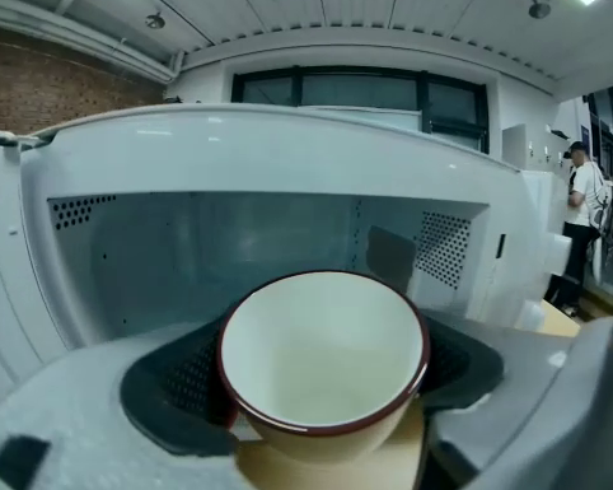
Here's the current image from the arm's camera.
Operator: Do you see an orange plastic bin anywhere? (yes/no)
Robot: no
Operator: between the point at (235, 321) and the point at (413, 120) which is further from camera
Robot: point at (413, 120)
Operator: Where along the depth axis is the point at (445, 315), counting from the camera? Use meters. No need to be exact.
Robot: 0.16
